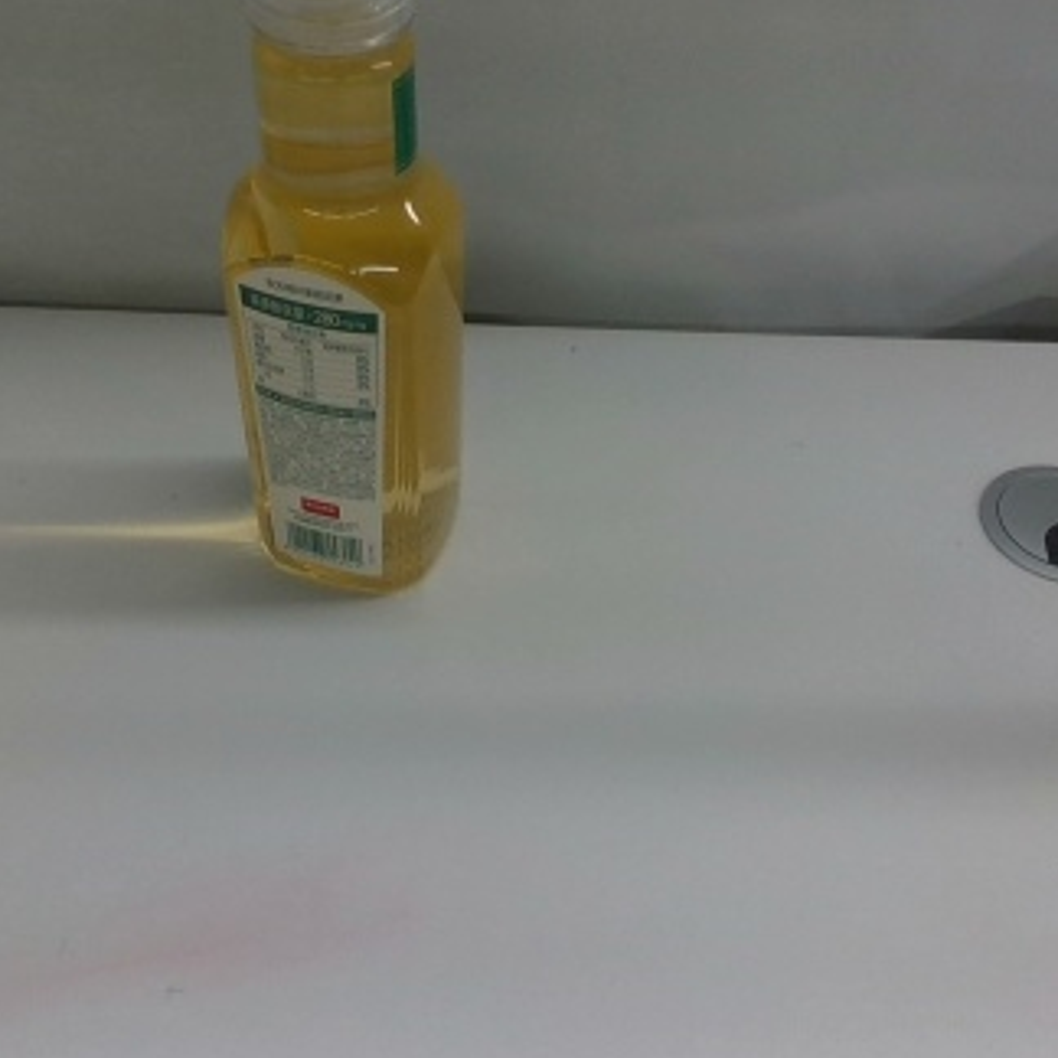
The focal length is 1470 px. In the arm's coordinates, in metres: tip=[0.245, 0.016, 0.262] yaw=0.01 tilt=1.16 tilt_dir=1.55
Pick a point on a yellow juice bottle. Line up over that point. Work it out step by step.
Yellow juice bottle: at (341, 302)
Where the gripper would land: below the picture
Gap right in the picture ≈ -0.037 m
Gap up in the picture ≈ 0.259 m
Picture right, in the arm's axes = (cos(yaw), sin(yaw)) = (cos(0.01), sin(0.01)) = (1.000, 0.010)
Picture up, in the arm's axes = (-sin(yaw), cos(yaw)) = (-0.010, 1.000)
Move = gap right × picture right + gap up × picture up = -0.037 × (1.000, 0.010) + 0.259 × (-0.010, 1.000) = (-0.040, 0.259) m
Target = tip + move = (0.245, 0.016) + (-0.040, 0.259) = (0.205, 0.275) m
Distance to move = √((-0.040)² + 0.259²) = 0.262 m
Lined up already (within 0.02 m)? 0.262 ≥ 0.02, so no
